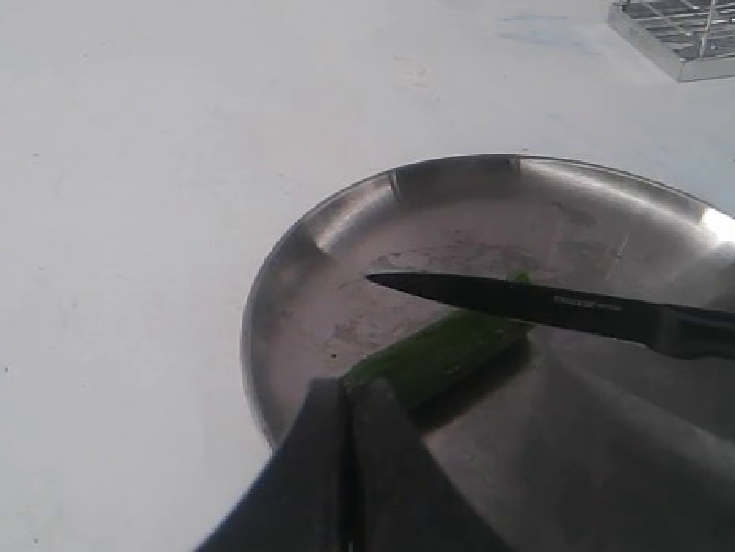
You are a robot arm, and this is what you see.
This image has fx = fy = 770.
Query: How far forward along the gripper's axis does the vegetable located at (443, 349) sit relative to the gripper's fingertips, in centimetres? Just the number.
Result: 16
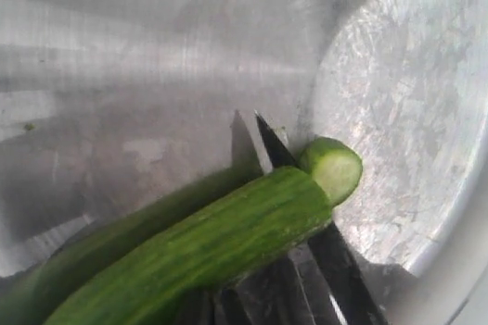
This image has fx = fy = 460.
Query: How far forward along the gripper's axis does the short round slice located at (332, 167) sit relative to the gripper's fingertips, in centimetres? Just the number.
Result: 4
